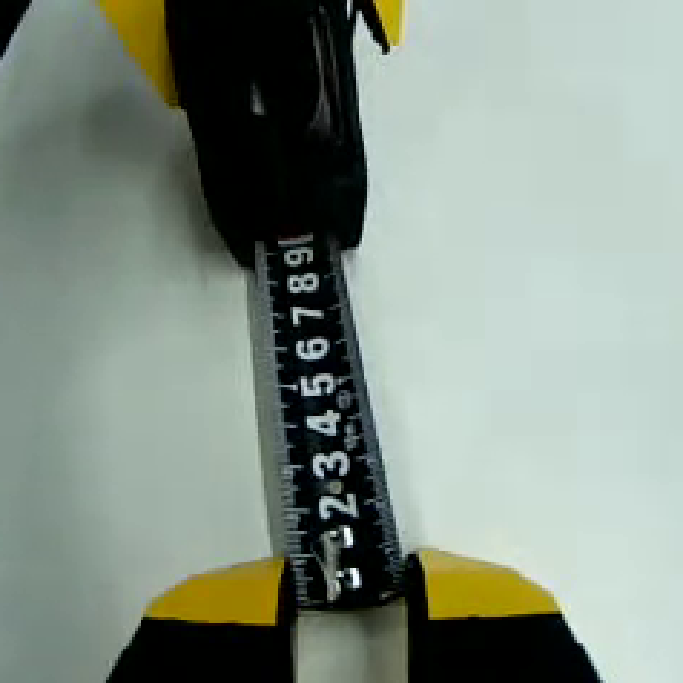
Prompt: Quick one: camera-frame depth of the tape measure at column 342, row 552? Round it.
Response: approx. 12 centimeters

